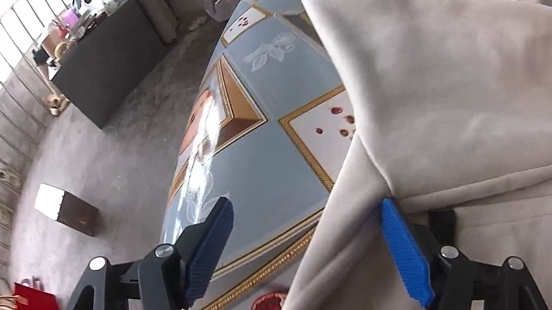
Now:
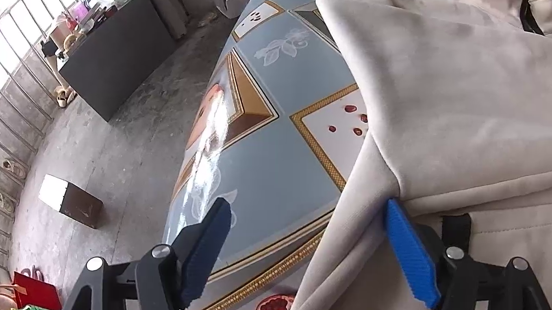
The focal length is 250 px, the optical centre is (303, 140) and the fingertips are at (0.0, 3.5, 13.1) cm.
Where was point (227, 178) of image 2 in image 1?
[219, 181]
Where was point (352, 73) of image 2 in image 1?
[339, 74]
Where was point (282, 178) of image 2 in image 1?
[272, 180]
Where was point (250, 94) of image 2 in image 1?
[239, 99]
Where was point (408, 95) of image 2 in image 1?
[394, 94]
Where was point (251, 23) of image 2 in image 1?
[239, 28]
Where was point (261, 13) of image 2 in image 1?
[248, 17]
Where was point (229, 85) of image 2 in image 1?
[218, 90]
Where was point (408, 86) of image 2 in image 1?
[394, 86]
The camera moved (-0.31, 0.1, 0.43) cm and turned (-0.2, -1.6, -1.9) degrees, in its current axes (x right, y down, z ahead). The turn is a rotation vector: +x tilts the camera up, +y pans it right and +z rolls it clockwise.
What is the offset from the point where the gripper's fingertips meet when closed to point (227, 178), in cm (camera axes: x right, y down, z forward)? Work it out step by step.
In image 1: (219, 181)
Lens distortion: small
With the camera's turn undone = (219, 181) rotated by (0.2, 1.6, 1.9) degrees = (225, 177)
Disparity in x = 225 − 227 = -2 px, too small to triangulate
Estimated depth ≈ 15.6 cm
Right of the camera ≈ -4.9 cm
Down from the camera ≈ 2.5 cm
Offset = (right, down, depth) − fingertips = (-4.9, 2.5, 15.6) − (0.0, 3.5, 13.1) = (-4.9, -1.0, 2.5) cm
Between the fingers? no
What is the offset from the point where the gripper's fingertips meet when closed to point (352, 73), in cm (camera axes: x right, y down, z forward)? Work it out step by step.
In image 1: (339, 74)
Lens distortion: small
With the camera's turn undone = (339, 74) rotated by (0.2, 1.6, 1.9) degrees = (348, 74)
Disparity in x = 348 − 352 = -4 px, too small to triangulate
Estimated depth ≈ 17.2 cm
Right of the camera ≈ 3.5 cm
Down from the camera ≈ -4.8 cm
Offset = (right, down, depth) − fingertips = (3.5, -4.8, 17.2) − (0.0, 3.5, 13.1) = (3.5, -8.3, 4.1) cm
Between the fingers? no
